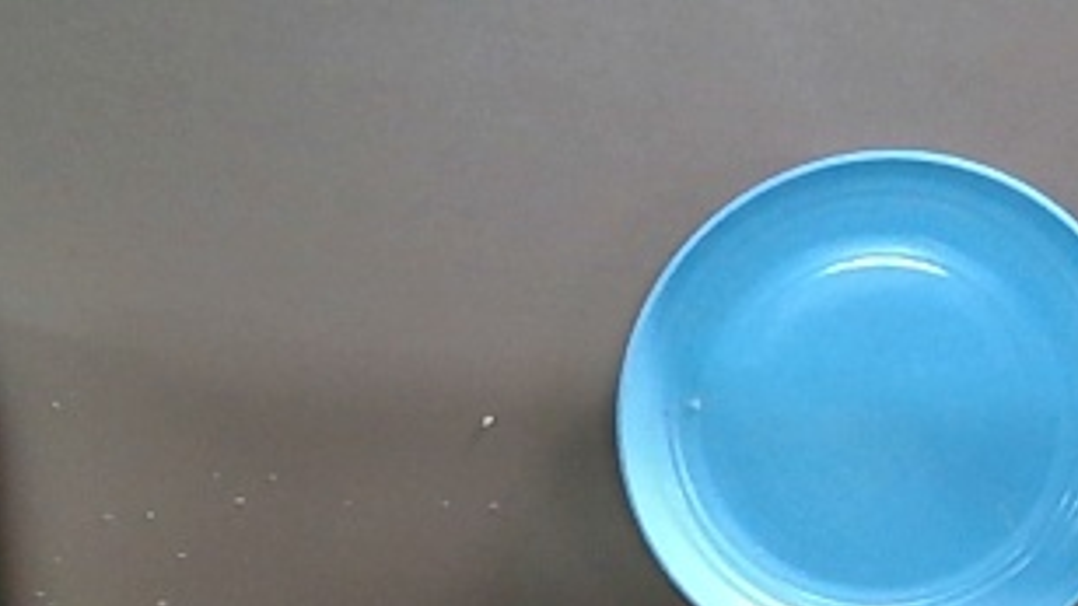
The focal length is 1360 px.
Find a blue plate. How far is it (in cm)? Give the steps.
Location: (890, 408)
Opposite edges: (701, 229), (1072, 600)
Span in the image = √((1072 − 701)² + (600 − 229)²) = 525 px
True span ≈ 19.6 cm
Distance from the camera = focal length × true span / span in the image = 1360 × 19.6 / 525 = 50.8 cm
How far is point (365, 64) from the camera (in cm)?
50.3
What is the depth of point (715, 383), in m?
0.51
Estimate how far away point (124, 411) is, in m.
0.53
